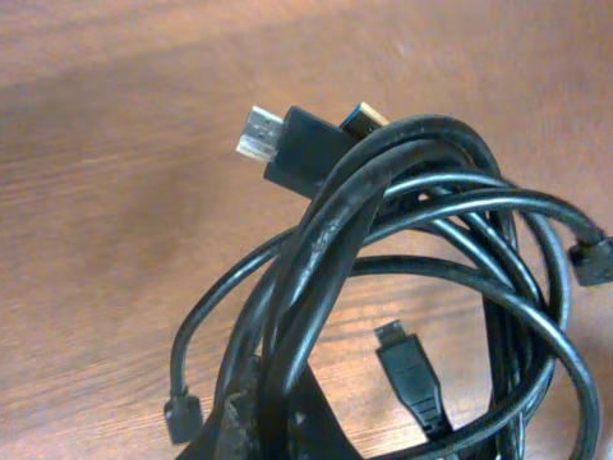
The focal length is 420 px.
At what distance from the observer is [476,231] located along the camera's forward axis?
0.398 ft

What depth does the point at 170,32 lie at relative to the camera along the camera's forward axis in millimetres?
349

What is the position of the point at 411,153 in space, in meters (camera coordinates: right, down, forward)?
(0.025, -0.018, 0.099)

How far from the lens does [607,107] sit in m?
0.361

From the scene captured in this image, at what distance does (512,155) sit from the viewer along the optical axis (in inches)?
13.73

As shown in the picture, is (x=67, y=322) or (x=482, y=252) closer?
(x=482, y=252)

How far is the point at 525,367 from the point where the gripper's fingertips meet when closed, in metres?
0.086

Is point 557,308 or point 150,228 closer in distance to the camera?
point 557,308

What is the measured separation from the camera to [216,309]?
12.32 inches

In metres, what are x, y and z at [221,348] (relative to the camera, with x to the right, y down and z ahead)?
(-0.064, 0.089, 0.309)

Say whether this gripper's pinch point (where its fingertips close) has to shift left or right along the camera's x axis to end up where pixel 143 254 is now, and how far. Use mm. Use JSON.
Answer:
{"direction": "left", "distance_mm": 121}

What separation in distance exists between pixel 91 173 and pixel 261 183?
5.44 inches

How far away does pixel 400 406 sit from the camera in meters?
0.310

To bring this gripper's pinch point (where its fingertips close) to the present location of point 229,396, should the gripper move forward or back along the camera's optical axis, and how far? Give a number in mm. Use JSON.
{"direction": "back", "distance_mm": 23}

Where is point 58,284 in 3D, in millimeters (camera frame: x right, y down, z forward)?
(-193, 42, 309)

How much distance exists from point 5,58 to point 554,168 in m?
0.470

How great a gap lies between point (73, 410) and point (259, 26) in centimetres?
34.2

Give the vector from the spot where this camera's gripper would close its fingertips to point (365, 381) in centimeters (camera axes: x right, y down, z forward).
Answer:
(5.0, 7.9, 21.7)

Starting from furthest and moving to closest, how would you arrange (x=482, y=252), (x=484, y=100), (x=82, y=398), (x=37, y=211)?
(x=484, y=100), (x=37, y=211), (x=82, y=398), (x=482, y=252)

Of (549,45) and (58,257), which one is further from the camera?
(549,45)

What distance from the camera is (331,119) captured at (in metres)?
0.345

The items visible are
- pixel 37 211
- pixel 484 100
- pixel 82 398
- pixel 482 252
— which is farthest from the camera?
pixel 484 100

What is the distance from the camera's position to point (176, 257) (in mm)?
318

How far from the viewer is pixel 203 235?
32.2 cm

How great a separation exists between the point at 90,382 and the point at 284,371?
0.285 m

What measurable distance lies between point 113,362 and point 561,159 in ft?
1.282
